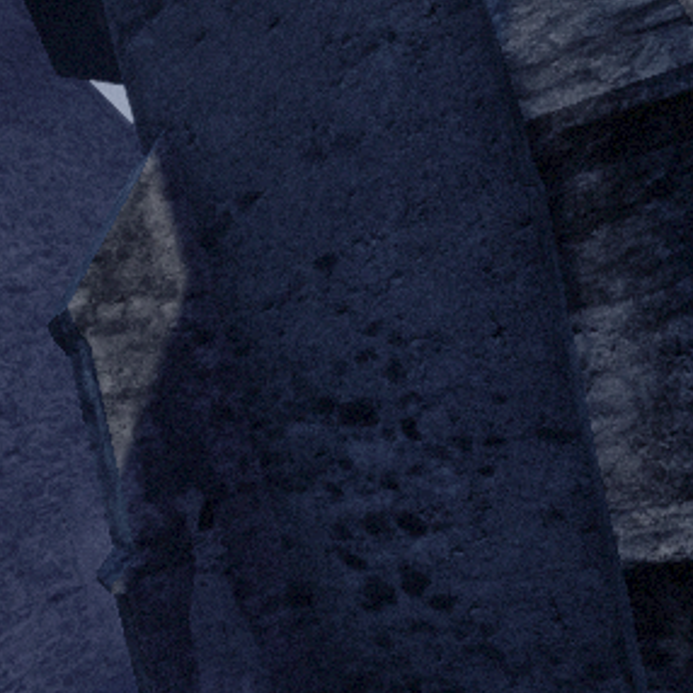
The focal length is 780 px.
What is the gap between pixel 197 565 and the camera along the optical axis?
17.4ft

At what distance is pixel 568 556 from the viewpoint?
186 inches

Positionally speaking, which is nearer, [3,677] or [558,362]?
[558,362]

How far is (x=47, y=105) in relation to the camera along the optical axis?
10819 millimetres

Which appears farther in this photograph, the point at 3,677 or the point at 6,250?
the point at 6,250

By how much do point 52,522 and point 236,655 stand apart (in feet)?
15.3

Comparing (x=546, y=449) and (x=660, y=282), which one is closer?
(x=660, y=282)

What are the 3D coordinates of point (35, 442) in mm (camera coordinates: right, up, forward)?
(-3865, -1184, 9129)

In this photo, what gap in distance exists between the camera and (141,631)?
4.97 meters

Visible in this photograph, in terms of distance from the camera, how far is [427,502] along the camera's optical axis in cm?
510

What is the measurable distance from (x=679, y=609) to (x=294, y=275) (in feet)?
10.2

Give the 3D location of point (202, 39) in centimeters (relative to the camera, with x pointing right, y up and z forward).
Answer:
(-99, 196, 550)

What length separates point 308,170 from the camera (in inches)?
206

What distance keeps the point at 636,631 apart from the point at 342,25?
12.2ft

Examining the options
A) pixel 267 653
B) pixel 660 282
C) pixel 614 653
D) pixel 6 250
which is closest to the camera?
pixel 660 282

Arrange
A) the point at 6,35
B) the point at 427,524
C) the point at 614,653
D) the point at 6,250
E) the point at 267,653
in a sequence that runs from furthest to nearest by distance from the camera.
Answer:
the point at 6,35 → the point at 6,250 → the point at 267,653 → the point at 427,524 → the point at 614,653

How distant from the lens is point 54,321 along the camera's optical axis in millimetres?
5362

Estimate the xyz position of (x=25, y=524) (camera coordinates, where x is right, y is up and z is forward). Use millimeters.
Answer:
(-3854, -2123, 8655)

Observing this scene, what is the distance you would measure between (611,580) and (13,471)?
6877 millimetres

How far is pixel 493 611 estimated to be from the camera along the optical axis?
16.3ft

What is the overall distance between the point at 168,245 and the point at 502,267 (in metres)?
2.28

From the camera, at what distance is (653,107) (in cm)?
349

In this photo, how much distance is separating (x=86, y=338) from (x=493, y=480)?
9.11 ft
